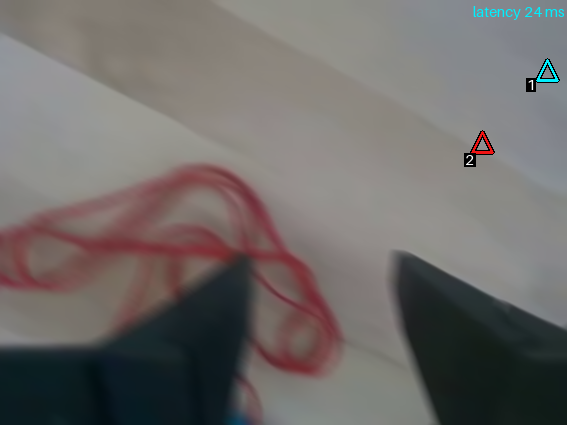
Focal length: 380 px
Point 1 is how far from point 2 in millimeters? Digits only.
45
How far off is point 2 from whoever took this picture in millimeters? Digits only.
158
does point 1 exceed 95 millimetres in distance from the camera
yep
